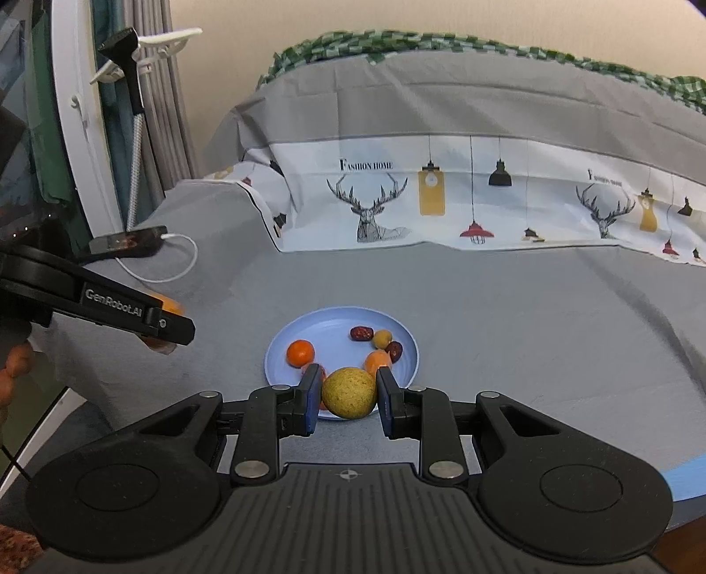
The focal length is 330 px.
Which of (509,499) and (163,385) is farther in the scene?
(163,385)

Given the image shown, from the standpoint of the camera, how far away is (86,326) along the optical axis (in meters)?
0.306

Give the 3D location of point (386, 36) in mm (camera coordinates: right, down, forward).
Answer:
(97, -683, 671)

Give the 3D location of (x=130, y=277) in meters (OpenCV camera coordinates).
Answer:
(-0.301, -0.026, 0.380)

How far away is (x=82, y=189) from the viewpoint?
840mm

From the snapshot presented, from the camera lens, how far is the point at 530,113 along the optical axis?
1.964 ft

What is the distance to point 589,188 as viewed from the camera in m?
0.614

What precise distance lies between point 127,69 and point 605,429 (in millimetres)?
1207

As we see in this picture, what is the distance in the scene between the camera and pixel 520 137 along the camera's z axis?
62.4cm

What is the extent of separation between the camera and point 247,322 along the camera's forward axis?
505 mm

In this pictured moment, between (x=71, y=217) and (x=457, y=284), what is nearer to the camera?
(x=457, y=284)

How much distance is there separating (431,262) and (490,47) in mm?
617

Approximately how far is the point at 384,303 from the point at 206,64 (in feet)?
3.320

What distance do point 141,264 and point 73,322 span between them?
0.446 feet

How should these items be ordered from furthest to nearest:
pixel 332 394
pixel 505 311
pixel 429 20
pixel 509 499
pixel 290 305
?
pixel 429 20
pixel 290 305
pixel 505 311
pixel 332 394
pixel 509 499

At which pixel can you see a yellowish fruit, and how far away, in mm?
(348, 393), 119 mm

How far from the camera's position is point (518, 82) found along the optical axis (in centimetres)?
58.3

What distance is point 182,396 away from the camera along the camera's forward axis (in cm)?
34.9
